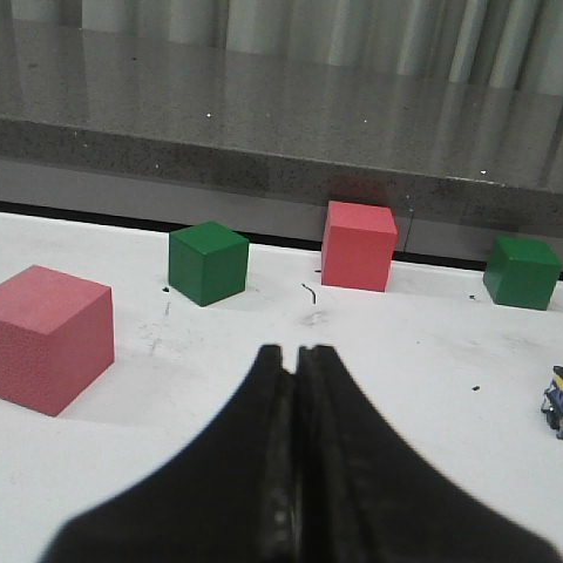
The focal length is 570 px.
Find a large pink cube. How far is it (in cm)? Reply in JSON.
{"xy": [38, 333], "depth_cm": 31.8}
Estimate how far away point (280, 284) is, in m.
0.519
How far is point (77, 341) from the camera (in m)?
0.346
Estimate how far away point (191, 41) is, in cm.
111.0
